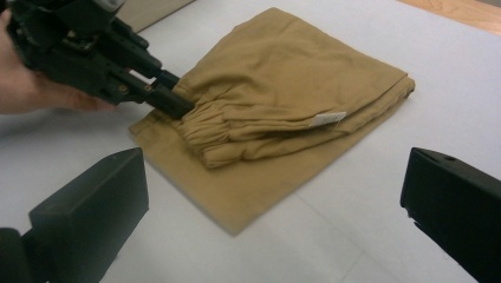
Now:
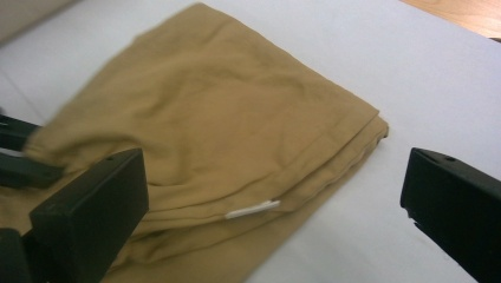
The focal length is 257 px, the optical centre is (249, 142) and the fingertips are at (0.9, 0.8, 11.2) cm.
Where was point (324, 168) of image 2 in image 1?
[370, 106]
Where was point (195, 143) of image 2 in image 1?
[279, 91]
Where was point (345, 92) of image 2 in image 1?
[382, 63]
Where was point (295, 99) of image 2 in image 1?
[347, 67]
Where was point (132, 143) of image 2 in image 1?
[245, 82]
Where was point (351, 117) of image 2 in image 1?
[387, 76]
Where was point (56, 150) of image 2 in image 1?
[196, 86]
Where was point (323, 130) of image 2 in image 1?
[368, 84]
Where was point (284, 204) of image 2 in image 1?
[344, 125]
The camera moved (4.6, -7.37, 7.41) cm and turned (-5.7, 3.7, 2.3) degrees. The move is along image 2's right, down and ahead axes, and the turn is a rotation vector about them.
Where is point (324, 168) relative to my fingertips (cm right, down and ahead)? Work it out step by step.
Same point in image 1: (370, 106)
Lens distortion: small
Without the rotation = (370, 106) rotated by (5.7, -3.7, -2.3) degrees = (350, 76)
Parallax in y = 76 - 168 = -92 px
Pixels from centre = 76 - 142 = -66 px
Depth = (focal length * move down - pixels from centre * move ahead) / parallax = (257 * (-7.37) - (-66) * 7.41) / (-92) = (-1894.09 - (-489.06)) / (-92) = -1405.03 / (-92) = 15.3 cm
Right of the camera = (x - centre x) * depth / focal length = (324 - 249) * 15.3 / 257 = 4.5 cm
Down from the camera = (y - centre y) * depth / focal length = (168 - 142) * 15.3 / 257 = 1.5 cm
From the fingertips = (right, down, depth) - fingertips = (4.5, 1.5, 15.3) - (0.9, 0.8, 11.2) = (3.6, 0.7, 4.1) cm
Between the fingers? no
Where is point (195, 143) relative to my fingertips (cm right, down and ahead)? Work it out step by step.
Same point in image 1: (279, 91)
Lens distortion: small
Without the rotation = (279, 91) rotated by (5.7, -3.7, -2.3) degrees = (260, 63)
Parallax in y = 63 - 143 = -80 px
Pixels from centre = 63 - 142 = -79 px
Depth = (focal length * move down - pixels from centre * move ahead) / parallax = (257 * (-7.37) - (-79) * 7.41) / (-80) = (-1894.09 - (-585.39)) / (-80) = -1308.7 / (-80) = 16.4 cm
Right of the camera = (x - centre x) * depth / focal length = (195 - 249) * 16.4 / 257 = -3.4 cm
Down from the camera = (y - centre y) * depth / focal length = (143 - 142) * 16.4 / 257 = 0.1 cm
From the fingertips = (right, down, depth) - fingertips = (-3.4, 0.1, 16.4) - (0.9, 0.8, 11.2) = (-4.3, -0.7, 5.2) cm
Between the fingers? no
